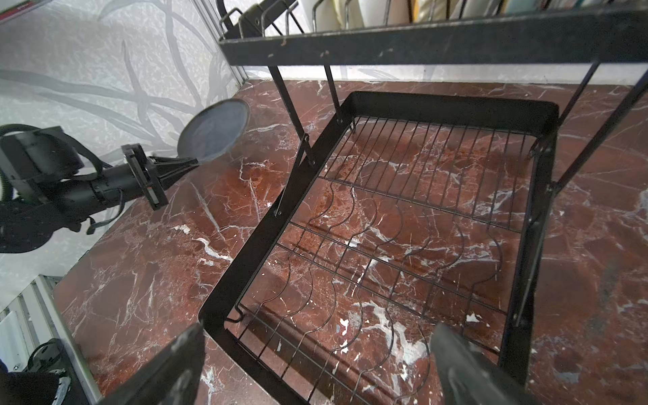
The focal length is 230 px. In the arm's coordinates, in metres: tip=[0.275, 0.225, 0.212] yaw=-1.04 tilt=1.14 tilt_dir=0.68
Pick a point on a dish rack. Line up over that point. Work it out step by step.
Dish rack: pixel (395, 242)
Going straight down, the gripper lands at: (374, 370)
Error right in the picture ≈ 0.049 m
Error up in the picture ≈ 0.136 m
Picture right, in the arm's axes = (cos(yaw), sin(yaw)) = (cos(-1.04), sin(-1.04)) = (0.506, -0.862)
Picture up, in the arm's axes = (-sin(yaw), cos(yaw)) = (0.862, 0.506)
Move = error right * picture right + error up * picture up = 0.049 * (0.506, -0.862) + 0.136 * (0.862, 0.506) = (0.142, 0.027) m
Target = tip + move = (0.275, 0.225) + (0.142, 0.027) = (0.417, 0.252) m
Length of the move = sqrt(0.142^2 + 0.027^2) = 0.145 m
Already lined up (within 0.02 m)? 0.145 >= 0.02, so no
